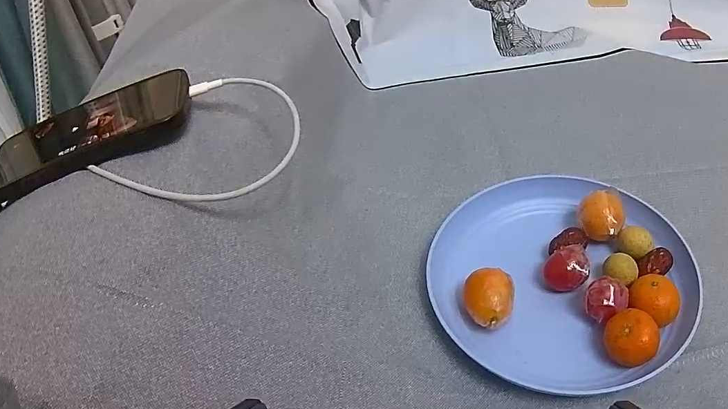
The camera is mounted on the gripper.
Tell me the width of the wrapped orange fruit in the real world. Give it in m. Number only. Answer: 0.04
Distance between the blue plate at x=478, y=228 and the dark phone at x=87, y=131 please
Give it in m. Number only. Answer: 0.29
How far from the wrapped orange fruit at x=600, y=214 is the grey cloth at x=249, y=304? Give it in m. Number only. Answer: 0.25
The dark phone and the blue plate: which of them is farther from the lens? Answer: blue plate
